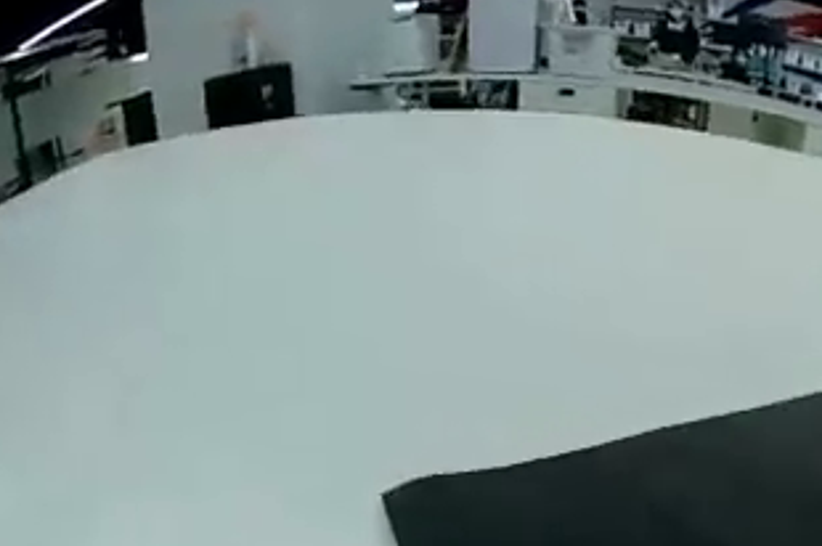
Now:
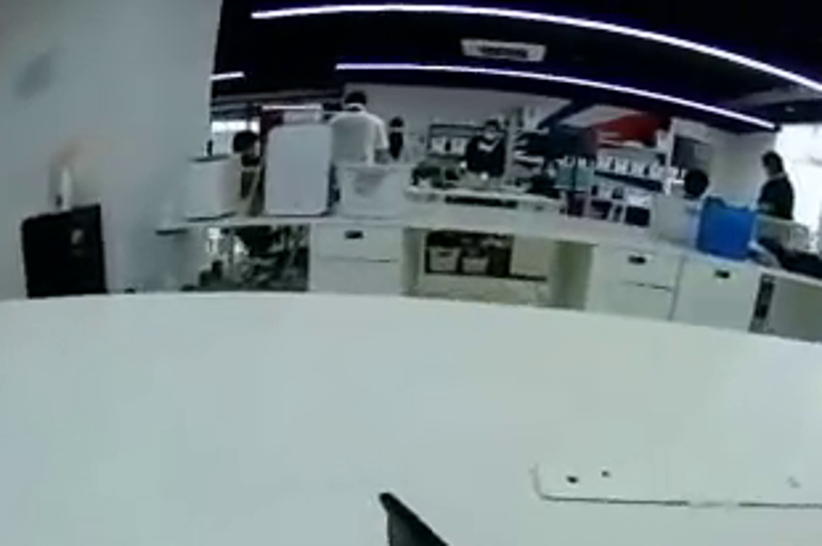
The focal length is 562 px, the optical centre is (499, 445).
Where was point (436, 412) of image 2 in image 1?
[756, 198]
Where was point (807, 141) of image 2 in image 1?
out of view
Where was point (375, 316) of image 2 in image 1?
[645, 133]
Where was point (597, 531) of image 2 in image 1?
out of view
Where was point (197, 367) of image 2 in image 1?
[480, 150]
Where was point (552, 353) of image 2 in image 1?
out of view
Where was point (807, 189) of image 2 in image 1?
out of view
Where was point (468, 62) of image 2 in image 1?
out of view
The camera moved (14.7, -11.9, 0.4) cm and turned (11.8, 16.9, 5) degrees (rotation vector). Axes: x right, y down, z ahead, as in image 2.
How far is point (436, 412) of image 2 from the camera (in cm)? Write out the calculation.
In image 1: (756, 198)
Lens distortion: too large to triangulate
Estimated depth ≈ 57.0 cm
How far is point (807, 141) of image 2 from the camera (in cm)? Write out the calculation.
In image 1: out of view, so can't triangulate
Estimated depth ≈ 501.8 cm
